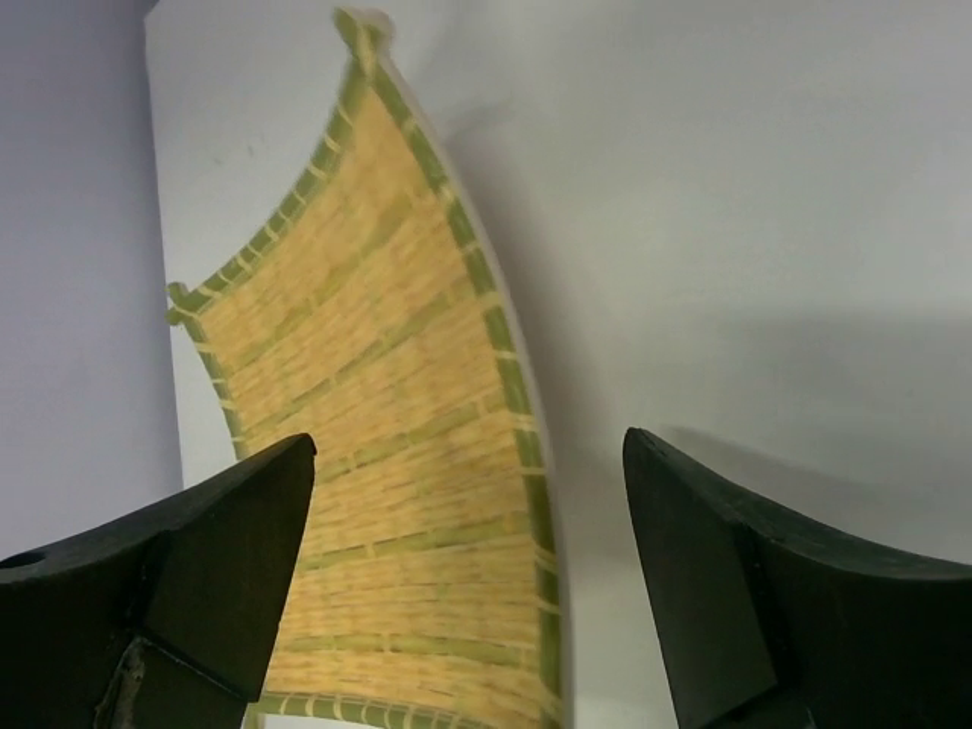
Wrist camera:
Relative to the gripper, the woven plate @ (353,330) is on the left.
Along the tool axis, the woven plate sits beyond the tool tip by 0.067 m.
